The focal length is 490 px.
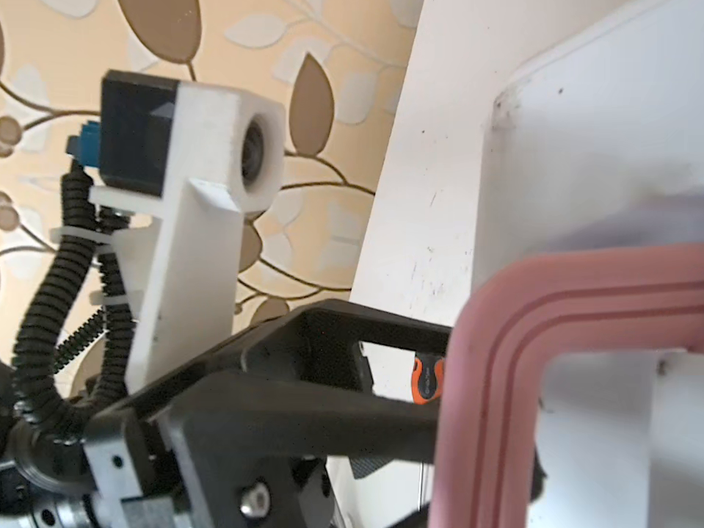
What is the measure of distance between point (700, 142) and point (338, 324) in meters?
0.11

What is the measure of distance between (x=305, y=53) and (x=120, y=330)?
53.7cm

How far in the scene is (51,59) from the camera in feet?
1.78

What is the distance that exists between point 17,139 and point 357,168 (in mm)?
404

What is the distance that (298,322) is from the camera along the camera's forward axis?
161 millimetres

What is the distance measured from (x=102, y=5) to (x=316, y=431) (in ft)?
1.89

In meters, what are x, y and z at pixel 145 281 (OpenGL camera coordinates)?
(-0.063, -0.006, -0.151)

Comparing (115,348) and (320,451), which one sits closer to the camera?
(320,451)

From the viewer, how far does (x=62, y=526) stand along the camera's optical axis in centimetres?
15.8

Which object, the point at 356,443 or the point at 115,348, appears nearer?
the point at 356,443

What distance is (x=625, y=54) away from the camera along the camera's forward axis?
0.380 feet

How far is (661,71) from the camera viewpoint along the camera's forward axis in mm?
106

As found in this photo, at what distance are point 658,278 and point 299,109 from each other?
60.1 cm

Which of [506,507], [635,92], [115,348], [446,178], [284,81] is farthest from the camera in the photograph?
[284,81]

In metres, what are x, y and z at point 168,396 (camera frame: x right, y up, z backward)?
(-0.051, -0.035, -0.135)

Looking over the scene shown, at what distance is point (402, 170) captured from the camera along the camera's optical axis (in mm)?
547

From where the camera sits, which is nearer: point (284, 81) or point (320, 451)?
point (320, 451)

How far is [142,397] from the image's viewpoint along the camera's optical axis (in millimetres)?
130

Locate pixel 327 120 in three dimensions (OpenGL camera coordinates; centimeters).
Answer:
(-3.1, 17.4, -65.8)

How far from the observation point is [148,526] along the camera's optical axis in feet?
0.38

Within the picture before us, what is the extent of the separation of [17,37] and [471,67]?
1.524 ft

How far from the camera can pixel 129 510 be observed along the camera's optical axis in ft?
0.38

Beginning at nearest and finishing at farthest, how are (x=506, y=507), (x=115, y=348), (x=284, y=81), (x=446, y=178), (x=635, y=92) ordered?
(x=506, y=507) < (x=635, y=92) < (x=115, y=348) < (x=446, y=178) < (x=284, y=81)
